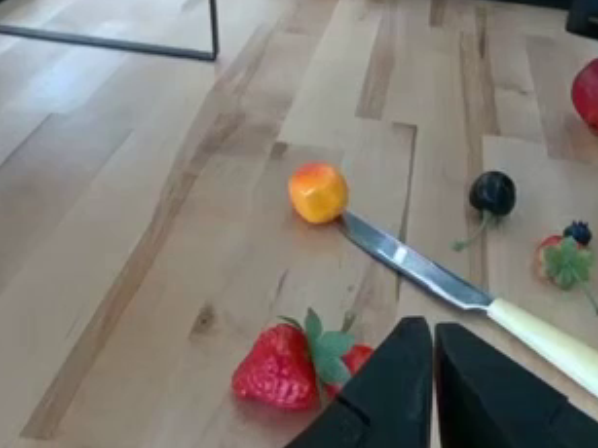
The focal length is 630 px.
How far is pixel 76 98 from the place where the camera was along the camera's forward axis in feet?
1.438

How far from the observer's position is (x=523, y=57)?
1.711ft

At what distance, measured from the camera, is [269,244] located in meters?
0.325

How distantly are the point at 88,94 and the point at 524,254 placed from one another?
302 mm

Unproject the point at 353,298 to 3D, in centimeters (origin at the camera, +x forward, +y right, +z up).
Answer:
(29.5, 2.6, -3.5)

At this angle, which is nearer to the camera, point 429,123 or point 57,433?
point 57,433

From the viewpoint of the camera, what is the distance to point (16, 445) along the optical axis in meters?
0.236

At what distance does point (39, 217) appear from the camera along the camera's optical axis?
1.111ft

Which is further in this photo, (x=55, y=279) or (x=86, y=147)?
(x=86, y=147)

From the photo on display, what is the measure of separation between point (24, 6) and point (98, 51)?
4.55 inches

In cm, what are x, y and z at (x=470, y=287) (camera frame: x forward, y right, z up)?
(29.2, 8.2, -3.0)

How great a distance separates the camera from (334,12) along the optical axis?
577mm

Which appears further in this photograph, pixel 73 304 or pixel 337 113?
pixel 337 113

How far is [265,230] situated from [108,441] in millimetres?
133

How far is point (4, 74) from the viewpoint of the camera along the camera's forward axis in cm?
45.9

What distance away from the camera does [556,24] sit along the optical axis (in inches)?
22.96

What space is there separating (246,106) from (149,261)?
162 millimetres
